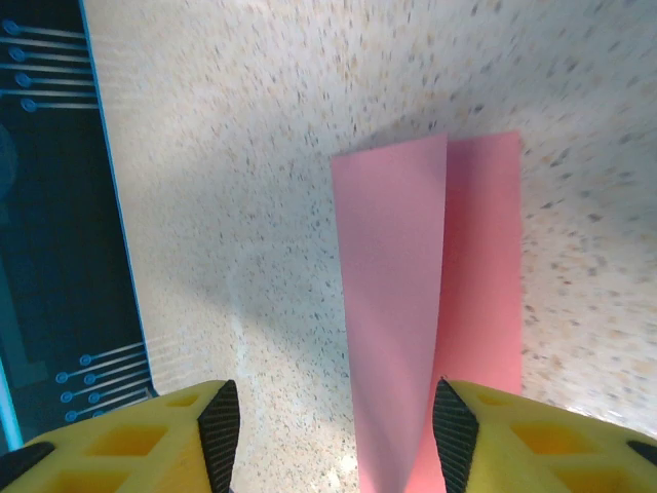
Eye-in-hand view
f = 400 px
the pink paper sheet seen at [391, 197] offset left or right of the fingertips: Right: 2.5 centimeters.
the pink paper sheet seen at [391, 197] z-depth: 17.9 centimeters.
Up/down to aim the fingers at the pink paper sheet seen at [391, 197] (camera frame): Up.
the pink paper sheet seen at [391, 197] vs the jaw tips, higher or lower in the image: Higher.
